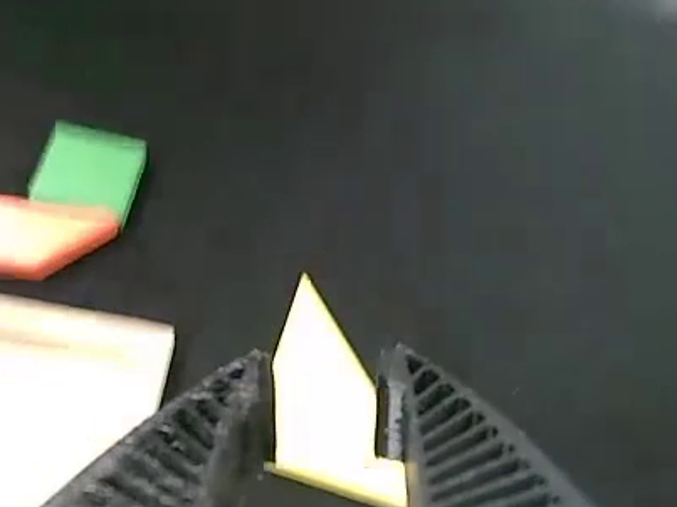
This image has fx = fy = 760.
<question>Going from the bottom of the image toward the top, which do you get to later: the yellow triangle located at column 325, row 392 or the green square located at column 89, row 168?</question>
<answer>The green square.</answer>
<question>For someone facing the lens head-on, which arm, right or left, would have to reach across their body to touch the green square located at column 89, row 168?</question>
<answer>Left.</answer>
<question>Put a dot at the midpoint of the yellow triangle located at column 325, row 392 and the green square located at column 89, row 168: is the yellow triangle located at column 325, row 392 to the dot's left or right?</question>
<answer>Right.</answer>
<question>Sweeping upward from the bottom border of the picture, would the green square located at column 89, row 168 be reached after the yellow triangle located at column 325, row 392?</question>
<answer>Yes.</answer>
